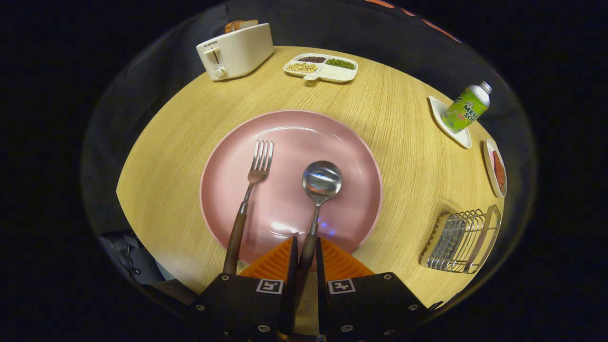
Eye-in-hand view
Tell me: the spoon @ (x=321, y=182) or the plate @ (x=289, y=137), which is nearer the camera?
the spoon
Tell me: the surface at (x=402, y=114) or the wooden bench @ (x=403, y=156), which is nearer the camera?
the wooden bench @ (x=403, y=156)
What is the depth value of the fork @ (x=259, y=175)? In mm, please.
around 183 mm
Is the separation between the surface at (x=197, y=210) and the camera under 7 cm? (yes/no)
no
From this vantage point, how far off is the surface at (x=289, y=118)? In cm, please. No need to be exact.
around 20 cm
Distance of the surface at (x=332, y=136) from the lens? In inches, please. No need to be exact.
around 8 in
